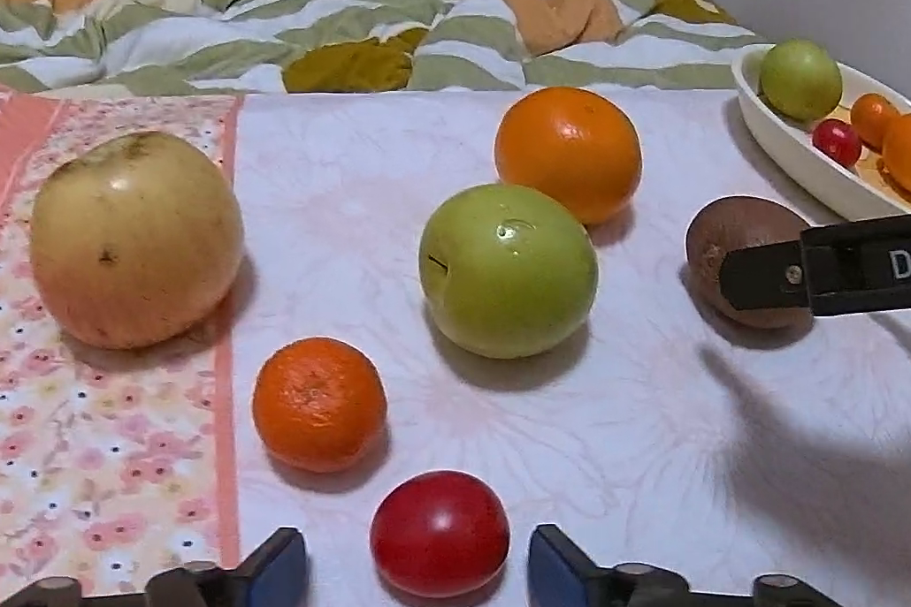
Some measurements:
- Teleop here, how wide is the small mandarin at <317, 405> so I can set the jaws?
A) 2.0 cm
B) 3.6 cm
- B) 3.6 cm
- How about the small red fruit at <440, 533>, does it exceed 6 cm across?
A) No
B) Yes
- A) No
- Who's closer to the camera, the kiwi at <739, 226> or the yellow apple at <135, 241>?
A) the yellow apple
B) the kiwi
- A) the yellow apple
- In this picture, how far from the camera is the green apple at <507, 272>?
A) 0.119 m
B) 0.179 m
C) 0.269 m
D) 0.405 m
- B) 0.179 m
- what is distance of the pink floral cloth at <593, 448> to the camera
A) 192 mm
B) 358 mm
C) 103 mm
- A) 192 mm
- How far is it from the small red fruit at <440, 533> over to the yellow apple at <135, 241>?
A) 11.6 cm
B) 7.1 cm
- A) 11.6 cm
